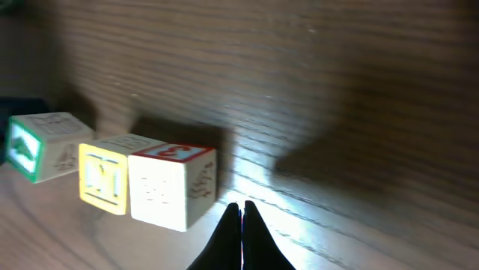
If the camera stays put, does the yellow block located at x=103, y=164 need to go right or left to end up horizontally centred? right
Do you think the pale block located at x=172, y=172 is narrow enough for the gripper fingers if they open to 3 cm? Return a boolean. false
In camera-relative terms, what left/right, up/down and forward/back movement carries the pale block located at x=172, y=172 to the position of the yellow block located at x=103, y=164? 3.6 cm to the left, 0.1 cm up and 1.2 cm forward
